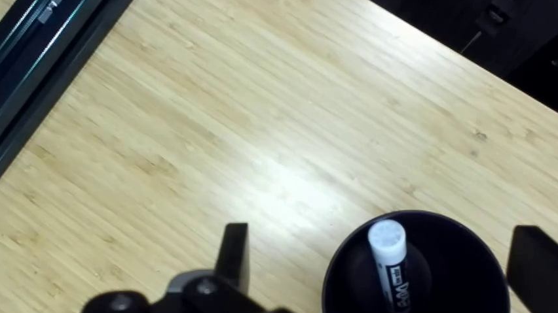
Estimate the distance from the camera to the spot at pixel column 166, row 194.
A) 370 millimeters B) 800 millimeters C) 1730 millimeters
A)
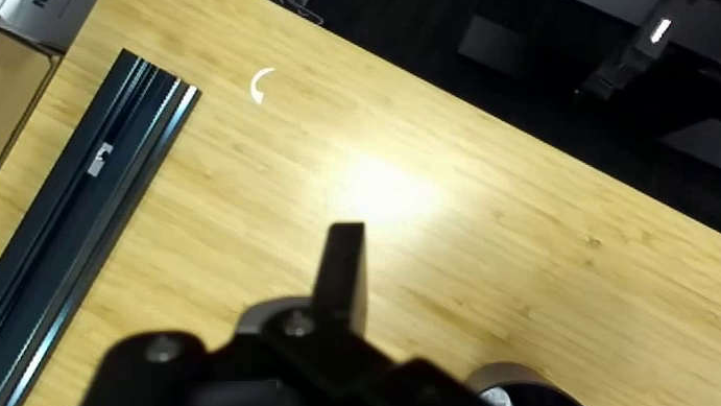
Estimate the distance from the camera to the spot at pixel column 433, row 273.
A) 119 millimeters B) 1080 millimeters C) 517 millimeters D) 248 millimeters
C)
